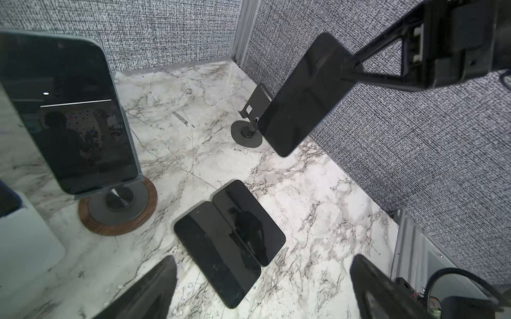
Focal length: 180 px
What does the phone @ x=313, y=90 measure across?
7.0 centimetres.

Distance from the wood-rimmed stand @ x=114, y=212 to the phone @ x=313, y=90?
31.5 centimetres.

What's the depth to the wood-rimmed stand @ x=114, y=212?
25.3 centimetres.

